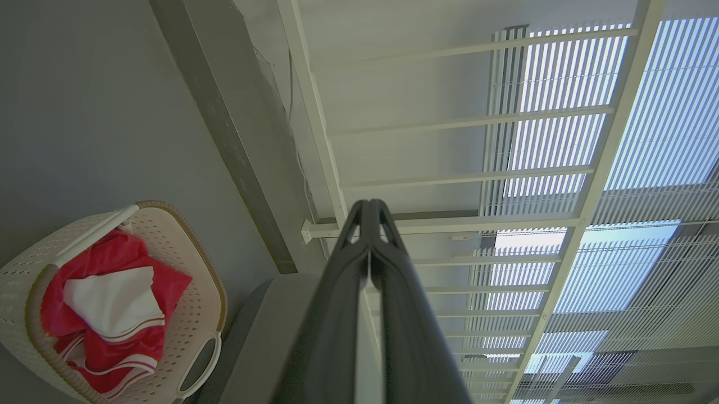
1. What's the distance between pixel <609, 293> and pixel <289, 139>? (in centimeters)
roughly 170.5 centimetres
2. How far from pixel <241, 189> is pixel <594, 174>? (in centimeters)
roughly 106.9 centimetres
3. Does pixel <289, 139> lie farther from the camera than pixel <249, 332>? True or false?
true
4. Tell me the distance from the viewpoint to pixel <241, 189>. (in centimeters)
roughly 82.3 centimetres
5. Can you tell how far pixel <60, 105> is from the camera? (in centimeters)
roughly 39.1 centimetres
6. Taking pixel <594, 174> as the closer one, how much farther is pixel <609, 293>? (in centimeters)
roughly 51.0 centimetres
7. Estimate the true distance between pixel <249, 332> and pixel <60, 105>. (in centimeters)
roughly 56.8 centimetres
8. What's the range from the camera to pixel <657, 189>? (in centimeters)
roughly 102.8 centimetres
